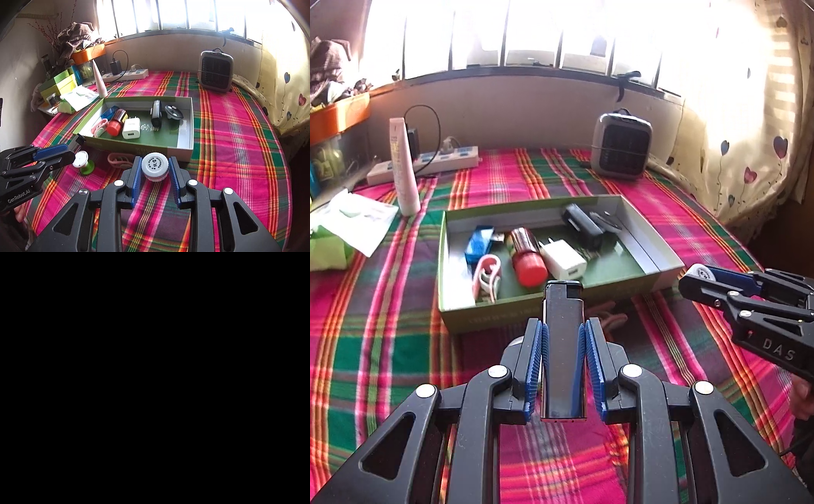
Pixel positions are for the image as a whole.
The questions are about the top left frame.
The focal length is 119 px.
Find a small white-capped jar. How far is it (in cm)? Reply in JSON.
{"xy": [155, 169], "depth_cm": 10.9}
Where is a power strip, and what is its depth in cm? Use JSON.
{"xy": [126, 74], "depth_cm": 49.5}
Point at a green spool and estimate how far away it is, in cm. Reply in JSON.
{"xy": [83, 163], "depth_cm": 16.7}
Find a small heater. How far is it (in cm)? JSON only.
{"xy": [216, 71], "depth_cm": 30.7}
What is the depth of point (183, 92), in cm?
36.0
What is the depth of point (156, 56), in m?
0.546
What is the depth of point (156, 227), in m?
0.117
